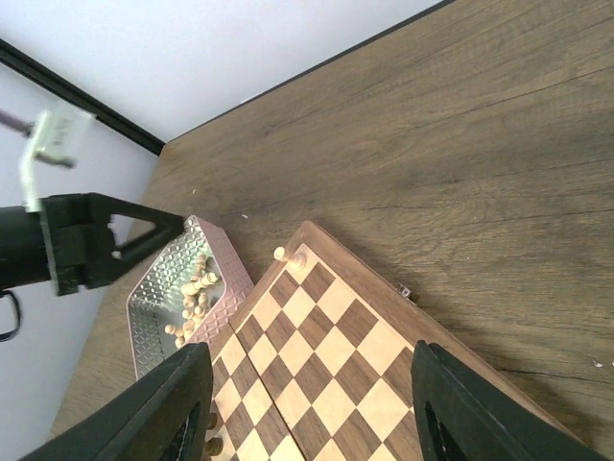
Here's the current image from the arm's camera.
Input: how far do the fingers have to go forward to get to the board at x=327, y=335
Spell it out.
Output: eighteen centimetres
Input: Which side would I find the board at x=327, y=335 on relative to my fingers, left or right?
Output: right
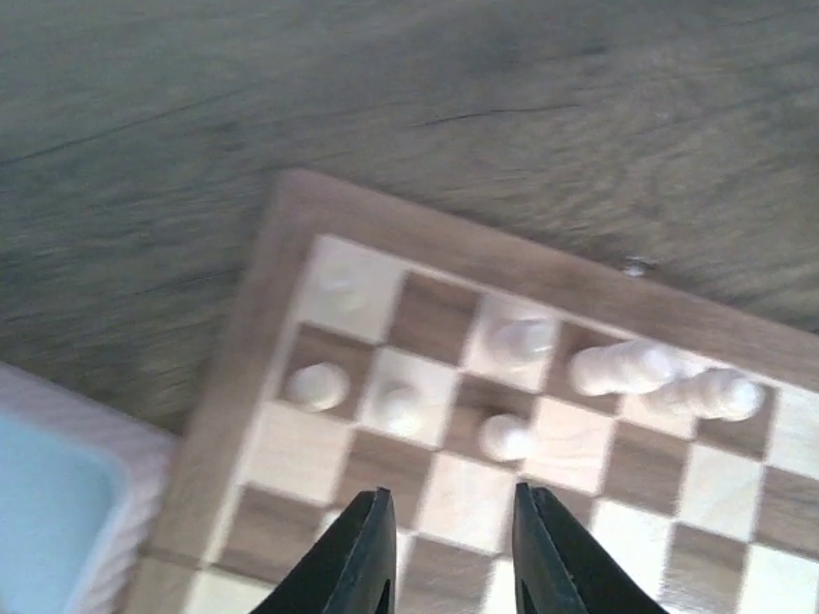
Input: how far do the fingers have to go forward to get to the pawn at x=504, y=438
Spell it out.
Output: nine centimetres
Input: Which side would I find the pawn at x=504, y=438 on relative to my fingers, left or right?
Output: right
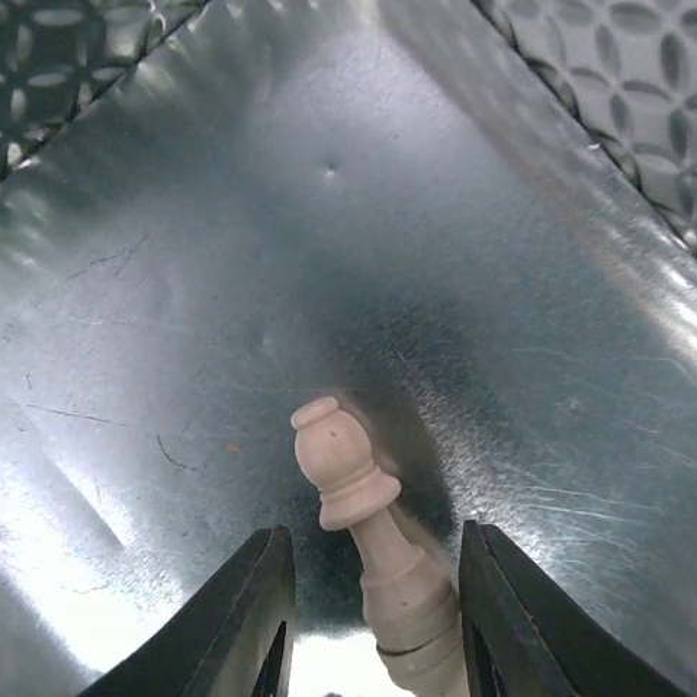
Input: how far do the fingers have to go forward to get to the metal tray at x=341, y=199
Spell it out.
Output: four centimetres
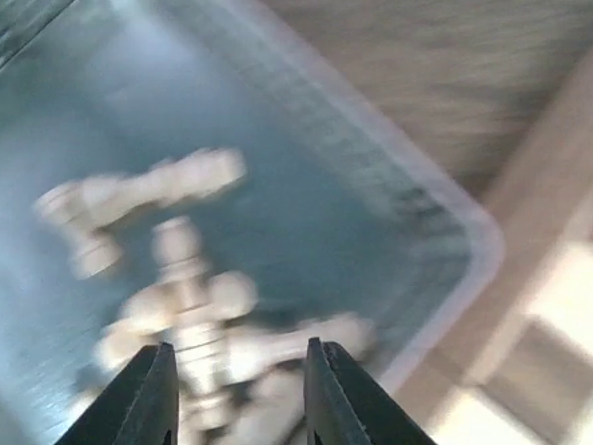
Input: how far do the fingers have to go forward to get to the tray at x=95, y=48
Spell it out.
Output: fourteen centimetres
